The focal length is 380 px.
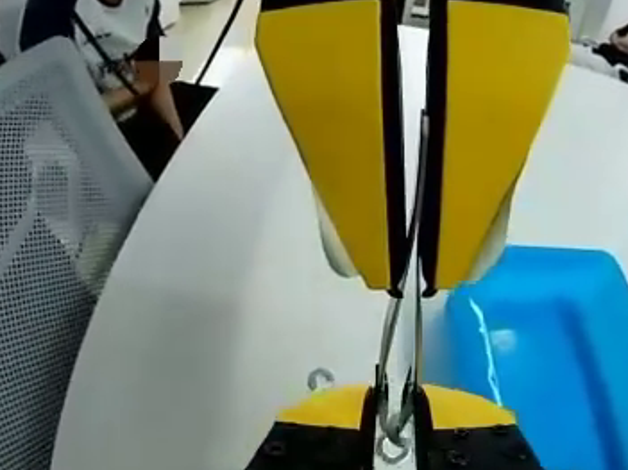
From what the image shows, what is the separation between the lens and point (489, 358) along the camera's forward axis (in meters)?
0.20

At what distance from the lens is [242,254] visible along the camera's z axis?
265 mm

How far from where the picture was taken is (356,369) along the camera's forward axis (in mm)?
208

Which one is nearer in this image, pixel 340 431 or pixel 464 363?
pixel 340 431

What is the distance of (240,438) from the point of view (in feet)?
0.59

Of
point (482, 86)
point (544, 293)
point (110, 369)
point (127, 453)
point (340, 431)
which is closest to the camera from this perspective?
point (482, 86)

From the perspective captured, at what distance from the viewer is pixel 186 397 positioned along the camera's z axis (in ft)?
0.63

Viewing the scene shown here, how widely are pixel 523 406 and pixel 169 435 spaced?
0.663 feet

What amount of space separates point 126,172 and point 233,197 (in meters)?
0.10

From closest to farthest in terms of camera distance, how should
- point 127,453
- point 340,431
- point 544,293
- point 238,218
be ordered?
point 340,431
point 127,453
point 544,293
point 238,218

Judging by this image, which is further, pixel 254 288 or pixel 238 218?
pixel 238 218

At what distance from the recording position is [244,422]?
186mm

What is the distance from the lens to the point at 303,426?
8.3 centimetres

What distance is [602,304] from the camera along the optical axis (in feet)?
0.65

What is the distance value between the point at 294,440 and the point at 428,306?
17.9 centimetres

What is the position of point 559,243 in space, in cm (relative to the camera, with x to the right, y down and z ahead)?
(20.8, 1.0, 27.6)

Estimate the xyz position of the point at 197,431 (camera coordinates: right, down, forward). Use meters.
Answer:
(-0.068, 0.105, 0.180)

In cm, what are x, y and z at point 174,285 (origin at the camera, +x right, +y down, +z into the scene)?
(-9.6, 3.4, 24.5)

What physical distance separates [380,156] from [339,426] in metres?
0.06

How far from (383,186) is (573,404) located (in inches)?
8.72

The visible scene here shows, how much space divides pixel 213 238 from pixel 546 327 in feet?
0.81

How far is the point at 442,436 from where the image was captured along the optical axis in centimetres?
7.4

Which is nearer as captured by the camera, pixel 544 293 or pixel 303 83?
pixel 303 83
